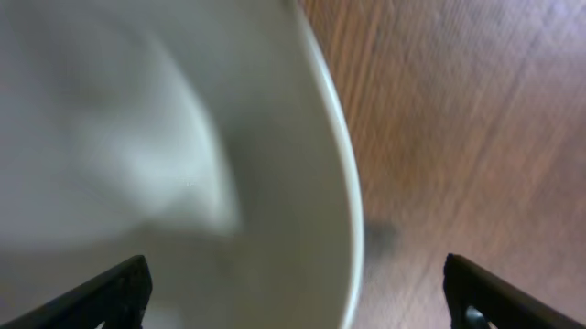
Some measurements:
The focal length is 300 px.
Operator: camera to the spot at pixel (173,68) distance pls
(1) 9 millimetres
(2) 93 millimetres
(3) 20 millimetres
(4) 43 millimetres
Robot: 2
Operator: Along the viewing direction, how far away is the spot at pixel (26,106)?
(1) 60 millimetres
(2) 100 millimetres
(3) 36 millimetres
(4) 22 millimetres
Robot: 2
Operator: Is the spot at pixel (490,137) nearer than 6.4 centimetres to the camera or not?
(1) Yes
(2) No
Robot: 2
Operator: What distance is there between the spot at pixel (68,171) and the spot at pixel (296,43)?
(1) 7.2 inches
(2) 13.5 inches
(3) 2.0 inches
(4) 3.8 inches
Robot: 4
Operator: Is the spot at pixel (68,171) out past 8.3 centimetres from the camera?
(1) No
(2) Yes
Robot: 2
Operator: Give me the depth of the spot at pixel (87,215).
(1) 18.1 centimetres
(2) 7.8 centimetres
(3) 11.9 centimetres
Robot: 3
